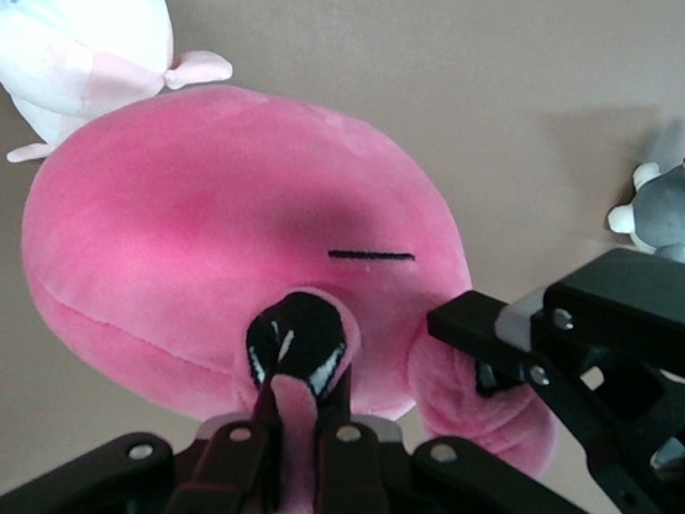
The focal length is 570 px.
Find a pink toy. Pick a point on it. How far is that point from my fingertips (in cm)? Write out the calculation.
Where the fingertips would meet: at (307, 413), depth ≈ 16.4 cm
Pink toy: at (197, 206), depth ≈ 17.7 cm
Ahead = object depth - fingertip depth = 17.7 - 16.4 = 1.3 cm
Right of the fingertips ≈ -3.5 cm
Down from the fingertips ≈ -6.0 cm
Total distance = sqrt(ahead^2 + right^2 + down^2) = sqrt(1.3^2 + (-3.5)^2 + (-6.0)^2) = 7.1 cm
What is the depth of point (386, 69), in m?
0.563
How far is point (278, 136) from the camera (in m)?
0.189
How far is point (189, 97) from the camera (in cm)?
20.5
